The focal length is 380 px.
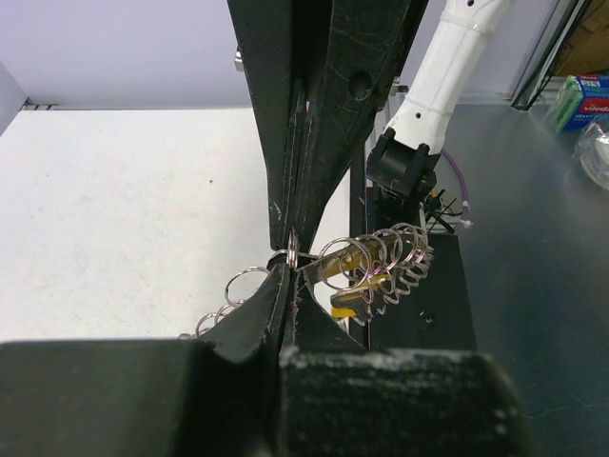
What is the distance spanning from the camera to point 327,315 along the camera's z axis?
3.74 inches

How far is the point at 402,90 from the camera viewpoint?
2.424 ft

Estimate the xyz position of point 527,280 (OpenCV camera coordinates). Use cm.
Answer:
(31.0, 6.5, 51.0)

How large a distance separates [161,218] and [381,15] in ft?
1.838

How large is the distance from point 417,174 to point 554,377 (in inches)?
11.48

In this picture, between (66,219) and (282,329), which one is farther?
(66,219)

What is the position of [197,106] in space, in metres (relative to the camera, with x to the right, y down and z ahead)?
(-0.227, -0.274, 0.807)

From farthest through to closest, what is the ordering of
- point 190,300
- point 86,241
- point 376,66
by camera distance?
point 86,241 > point 190,300 > point 376,66

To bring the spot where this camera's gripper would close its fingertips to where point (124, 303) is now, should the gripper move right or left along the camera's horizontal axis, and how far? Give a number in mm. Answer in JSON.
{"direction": "left", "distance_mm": 248}

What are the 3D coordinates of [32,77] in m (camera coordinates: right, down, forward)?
(-0.575, -0.330, 0.788)

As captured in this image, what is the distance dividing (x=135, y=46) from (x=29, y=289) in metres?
0.478

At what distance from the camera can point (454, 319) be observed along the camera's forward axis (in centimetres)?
48.5

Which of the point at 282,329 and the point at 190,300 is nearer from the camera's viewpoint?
the point at 282,329

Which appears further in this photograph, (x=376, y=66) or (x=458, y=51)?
(x=458, y=51)

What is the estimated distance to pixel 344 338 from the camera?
0.081 metres

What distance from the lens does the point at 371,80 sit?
0.404ft

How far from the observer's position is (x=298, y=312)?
0.315ft

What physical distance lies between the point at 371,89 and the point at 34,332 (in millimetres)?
583

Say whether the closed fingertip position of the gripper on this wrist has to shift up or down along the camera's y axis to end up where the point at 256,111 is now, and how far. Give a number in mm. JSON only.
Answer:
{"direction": "up", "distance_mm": 62}

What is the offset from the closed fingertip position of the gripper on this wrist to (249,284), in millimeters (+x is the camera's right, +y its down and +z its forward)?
(-70, 56, 384)

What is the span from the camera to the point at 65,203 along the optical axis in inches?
25.08

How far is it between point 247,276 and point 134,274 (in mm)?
171

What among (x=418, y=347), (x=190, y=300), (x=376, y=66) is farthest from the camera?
(x=190, y=300)

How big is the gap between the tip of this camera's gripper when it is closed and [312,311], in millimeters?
53

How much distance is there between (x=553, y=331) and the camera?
0.470 meters

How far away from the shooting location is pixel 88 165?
0.685m

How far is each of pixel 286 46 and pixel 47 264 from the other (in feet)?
1.988
